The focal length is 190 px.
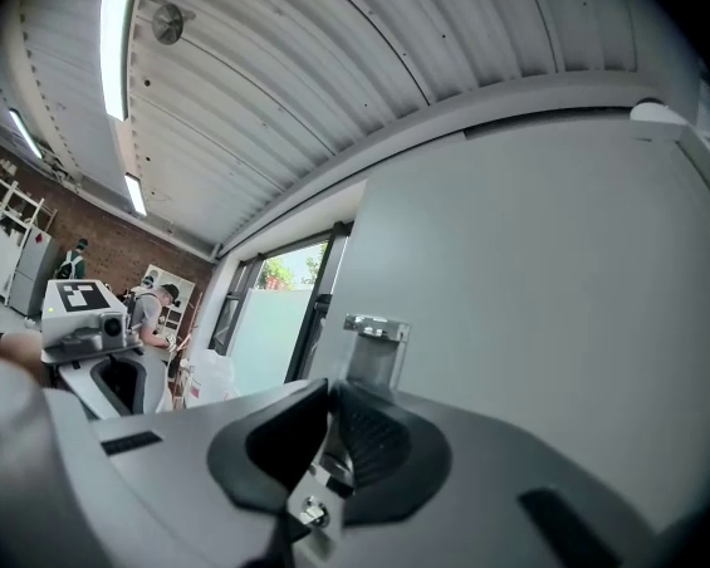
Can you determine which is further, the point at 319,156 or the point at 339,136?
the point at 319,156

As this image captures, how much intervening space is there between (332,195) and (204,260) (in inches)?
148.08

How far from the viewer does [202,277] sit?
133.37 inches

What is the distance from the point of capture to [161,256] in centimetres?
275.2

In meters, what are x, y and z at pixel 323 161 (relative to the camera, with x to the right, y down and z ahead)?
(-0.233, -0.972, 1.354)

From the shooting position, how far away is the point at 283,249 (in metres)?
2.244

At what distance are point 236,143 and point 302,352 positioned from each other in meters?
1.754

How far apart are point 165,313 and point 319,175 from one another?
4.088 metres

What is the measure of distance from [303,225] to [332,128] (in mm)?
886

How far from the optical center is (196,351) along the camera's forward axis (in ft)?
8.498

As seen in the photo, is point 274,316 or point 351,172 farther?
point 274,316

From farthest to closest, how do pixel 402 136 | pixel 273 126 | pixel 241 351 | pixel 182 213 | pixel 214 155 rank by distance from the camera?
1. pixel 182 213
2. pixel 241 351
3. pixel 214 155
4. pixel 273 126
5. pixel 402 136

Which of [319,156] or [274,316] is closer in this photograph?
[319,156]

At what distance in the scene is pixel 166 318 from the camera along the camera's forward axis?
2778 millimetres

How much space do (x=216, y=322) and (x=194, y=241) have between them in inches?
70.94

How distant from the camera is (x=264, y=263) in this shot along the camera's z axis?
8.484ft

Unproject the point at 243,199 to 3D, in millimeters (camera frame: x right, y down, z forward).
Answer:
(-1304, -1022, 1941)

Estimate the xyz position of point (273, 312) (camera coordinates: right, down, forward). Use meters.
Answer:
(-0.833, 0.288, 1.828)

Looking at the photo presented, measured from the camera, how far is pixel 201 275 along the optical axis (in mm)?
3371

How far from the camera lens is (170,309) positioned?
9.348ft

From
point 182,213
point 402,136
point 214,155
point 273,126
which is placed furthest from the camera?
point 182,213

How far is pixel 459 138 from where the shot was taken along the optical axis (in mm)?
746

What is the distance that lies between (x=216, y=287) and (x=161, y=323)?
1584 mm
